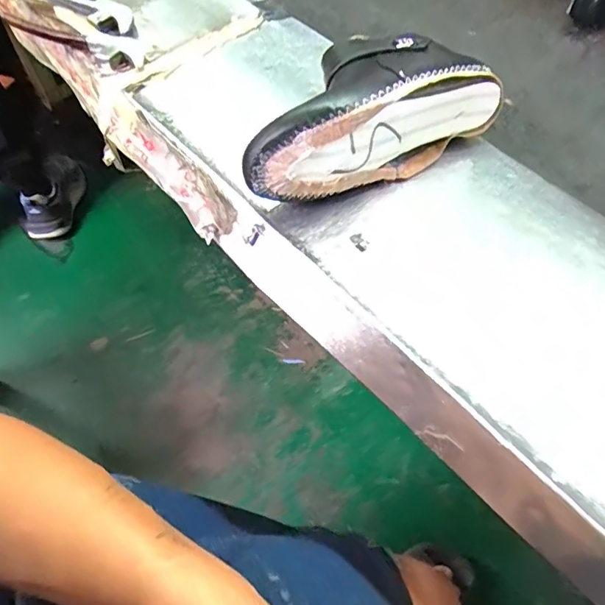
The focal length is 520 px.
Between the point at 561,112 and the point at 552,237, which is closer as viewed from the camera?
the point at 552,237

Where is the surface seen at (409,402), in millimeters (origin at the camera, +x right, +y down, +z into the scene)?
(78, 73, 376)

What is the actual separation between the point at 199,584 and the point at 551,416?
245 mm

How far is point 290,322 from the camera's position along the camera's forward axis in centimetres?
112.0

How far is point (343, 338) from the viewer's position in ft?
1.309

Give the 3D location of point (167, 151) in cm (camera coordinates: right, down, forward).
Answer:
(-12.5, -14.0, 48.1)

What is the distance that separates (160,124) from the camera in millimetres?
489

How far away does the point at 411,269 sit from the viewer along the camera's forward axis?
1.342 ft

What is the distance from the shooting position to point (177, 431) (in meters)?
0.997

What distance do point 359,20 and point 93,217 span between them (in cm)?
84.5

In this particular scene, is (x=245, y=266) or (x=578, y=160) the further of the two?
(x=578, y=160)

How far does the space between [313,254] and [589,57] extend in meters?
0.454

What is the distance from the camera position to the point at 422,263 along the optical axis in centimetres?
41.2

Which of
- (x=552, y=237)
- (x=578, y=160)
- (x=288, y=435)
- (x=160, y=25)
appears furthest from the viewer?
(x=288, y=435)

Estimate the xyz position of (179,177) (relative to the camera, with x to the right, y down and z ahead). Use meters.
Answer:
(-0.113, -0.115, 0.478)

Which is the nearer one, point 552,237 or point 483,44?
point 552,237

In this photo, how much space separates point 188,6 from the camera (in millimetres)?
603

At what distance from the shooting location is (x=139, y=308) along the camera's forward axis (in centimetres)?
113.4

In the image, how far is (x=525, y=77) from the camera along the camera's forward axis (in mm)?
584

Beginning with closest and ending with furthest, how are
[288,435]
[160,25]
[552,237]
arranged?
[552,237] → [160,25] → [288,435]

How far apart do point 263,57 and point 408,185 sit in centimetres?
22.5

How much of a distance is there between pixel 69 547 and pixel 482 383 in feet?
0.905

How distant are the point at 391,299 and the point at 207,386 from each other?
0.729m
